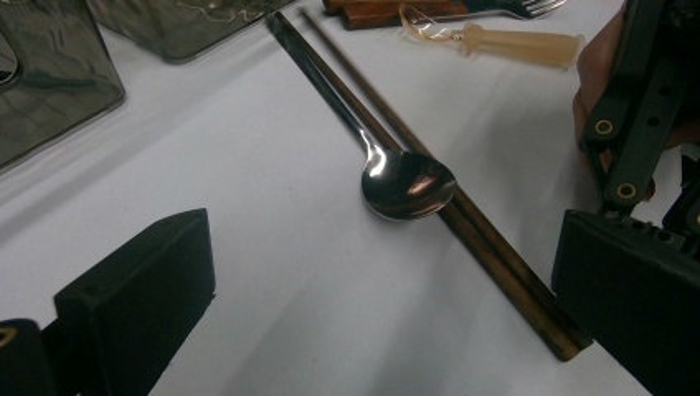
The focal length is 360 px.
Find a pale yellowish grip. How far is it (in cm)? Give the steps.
Location: (547, 48)
Edge pixels: (521, 58), (524, 32)
Span in the image = √((524 − 521)² + (58 − 32)²) = 26 px
Actual span ≈ 1.7 cm
Distance from the camera = focal length × actual span ÷ span in the image = 360 × 1.7 ÷ 26 = 23.5 cm
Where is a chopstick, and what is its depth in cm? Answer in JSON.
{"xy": [529, 294], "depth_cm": 14.2}
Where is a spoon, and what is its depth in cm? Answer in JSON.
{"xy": [410, 185], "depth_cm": 15.4}
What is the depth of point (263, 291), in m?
0.132
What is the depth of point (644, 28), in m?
0.117
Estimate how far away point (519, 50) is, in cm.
24.3
